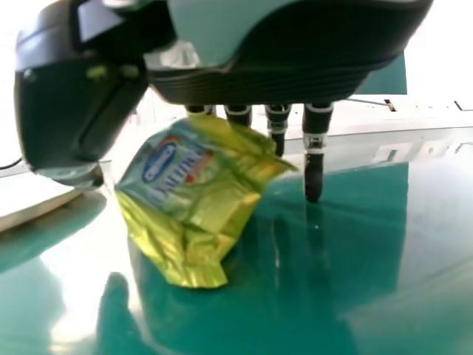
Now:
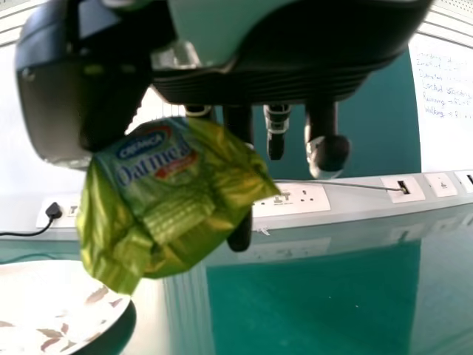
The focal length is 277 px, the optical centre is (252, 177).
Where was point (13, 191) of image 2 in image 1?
out of view
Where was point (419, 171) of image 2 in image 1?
[405, 93]
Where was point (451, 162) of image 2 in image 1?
[438, 88]
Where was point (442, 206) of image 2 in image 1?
[430, 127]
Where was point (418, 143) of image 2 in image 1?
[404, 65]
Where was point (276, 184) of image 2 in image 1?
hidden
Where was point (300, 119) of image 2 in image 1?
hidden
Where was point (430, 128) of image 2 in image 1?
[416, 52]
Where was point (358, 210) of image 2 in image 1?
[346, 124]
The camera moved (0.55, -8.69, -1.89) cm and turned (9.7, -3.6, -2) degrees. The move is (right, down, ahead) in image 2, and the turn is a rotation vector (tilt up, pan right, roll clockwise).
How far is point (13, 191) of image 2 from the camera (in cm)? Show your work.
In image 1: out of view, so can't triangulate
Depth by eye ≈ 60.3 cm
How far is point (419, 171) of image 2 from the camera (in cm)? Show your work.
In image 1: (405, 93)
Lens distortion: too large to triangulate
Depth by eye ≈ 74.5 cm
